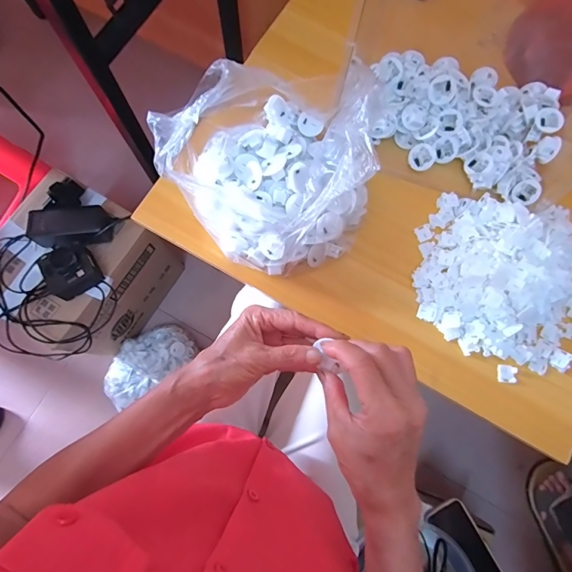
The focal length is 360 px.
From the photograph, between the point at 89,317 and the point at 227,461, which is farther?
the point at 89,317

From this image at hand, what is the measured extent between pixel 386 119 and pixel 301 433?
1.407 feet

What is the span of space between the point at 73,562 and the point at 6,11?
1.635 meters

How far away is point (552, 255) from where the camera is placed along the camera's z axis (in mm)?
433

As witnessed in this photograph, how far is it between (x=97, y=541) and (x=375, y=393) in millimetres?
193

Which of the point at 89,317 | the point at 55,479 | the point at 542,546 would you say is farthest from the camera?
the point at 542,546

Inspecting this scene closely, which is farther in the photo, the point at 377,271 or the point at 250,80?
the point at 377,271

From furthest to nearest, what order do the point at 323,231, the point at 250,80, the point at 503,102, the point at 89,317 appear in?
the point at 89,317 → the point at 503,102 → the point at 323,231 → the point at 250,80

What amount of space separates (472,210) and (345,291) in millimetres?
195

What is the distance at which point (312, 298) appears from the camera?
45.6 cm

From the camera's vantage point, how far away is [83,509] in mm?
229

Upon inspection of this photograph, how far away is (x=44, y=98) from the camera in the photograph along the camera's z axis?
1.256 meters

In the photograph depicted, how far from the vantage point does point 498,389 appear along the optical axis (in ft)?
1.411

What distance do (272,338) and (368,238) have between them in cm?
20.7

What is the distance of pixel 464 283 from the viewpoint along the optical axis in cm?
42.9

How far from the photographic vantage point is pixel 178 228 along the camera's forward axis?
19.36 inches

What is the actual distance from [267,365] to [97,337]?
1.913 feet

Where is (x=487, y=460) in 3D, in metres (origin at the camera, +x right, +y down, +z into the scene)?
(0.475, 0.410, 0.847)

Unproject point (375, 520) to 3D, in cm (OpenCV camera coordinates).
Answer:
(6.2, 16.2, 24.8)

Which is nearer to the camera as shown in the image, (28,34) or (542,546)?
(542,546)

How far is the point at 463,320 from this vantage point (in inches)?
16.98

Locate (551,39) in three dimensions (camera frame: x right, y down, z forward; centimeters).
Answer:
(35.8, -33.3, 48.5)

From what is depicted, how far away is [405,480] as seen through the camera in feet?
0.806
